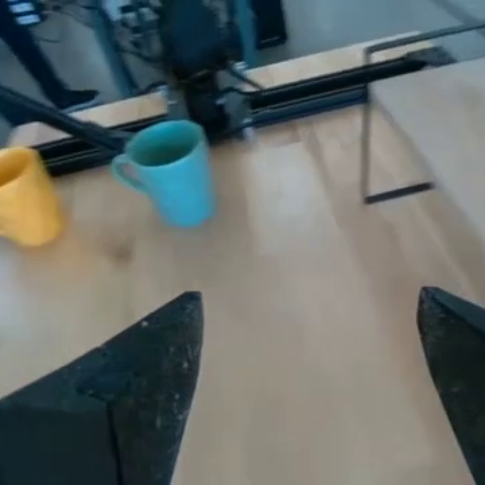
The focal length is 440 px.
Prompt: With 21 cm more along my pointing direction, would I still be short of the light blue mug seen at (x=178, y=167)?
Response: yep

Prompt: What left-right shift would put the TCP in line with the light blue mug seen at (x=178, y=167)? In centimetres, please.
Response: 10.4 cm to the left

